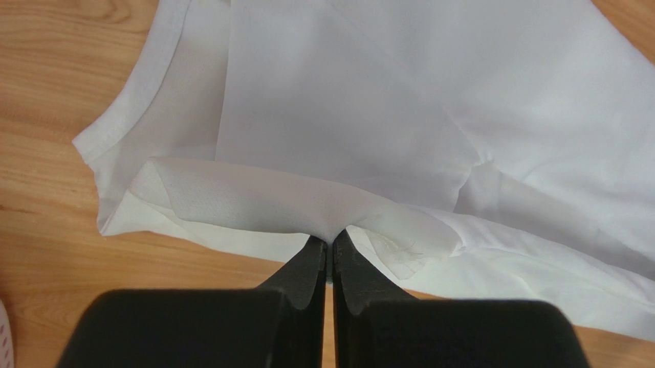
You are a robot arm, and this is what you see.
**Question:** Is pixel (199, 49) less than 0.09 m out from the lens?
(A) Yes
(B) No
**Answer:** B

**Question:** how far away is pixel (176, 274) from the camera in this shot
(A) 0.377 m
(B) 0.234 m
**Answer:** B

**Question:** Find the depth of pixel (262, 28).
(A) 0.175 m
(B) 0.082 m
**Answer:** A

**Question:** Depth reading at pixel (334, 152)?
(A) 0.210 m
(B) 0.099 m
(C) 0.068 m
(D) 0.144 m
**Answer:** A

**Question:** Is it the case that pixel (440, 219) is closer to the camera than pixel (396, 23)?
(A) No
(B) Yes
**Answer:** A

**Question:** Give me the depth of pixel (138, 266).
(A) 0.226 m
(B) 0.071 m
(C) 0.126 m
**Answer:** A

